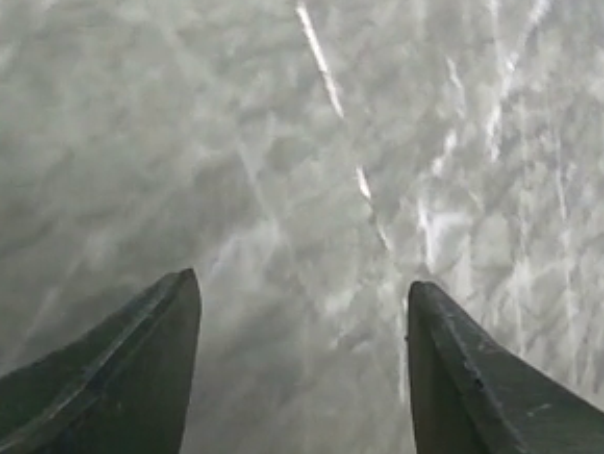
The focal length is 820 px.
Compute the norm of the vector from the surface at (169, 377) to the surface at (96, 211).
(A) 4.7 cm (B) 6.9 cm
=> (B) 6.9 cm
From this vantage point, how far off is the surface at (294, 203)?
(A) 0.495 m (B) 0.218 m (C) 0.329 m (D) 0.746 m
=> (B) 0.218 m
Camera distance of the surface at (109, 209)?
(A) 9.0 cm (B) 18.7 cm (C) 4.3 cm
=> (B) 18.7 cm
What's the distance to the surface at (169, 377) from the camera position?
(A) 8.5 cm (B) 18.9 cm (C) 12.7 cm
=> (C) 12.7 cm
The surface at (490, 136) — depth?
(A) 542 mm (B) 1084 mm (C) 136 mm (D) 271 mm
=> (D) 271 mm
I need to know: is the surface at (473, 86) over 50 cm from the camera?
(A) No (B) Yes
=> (A) No
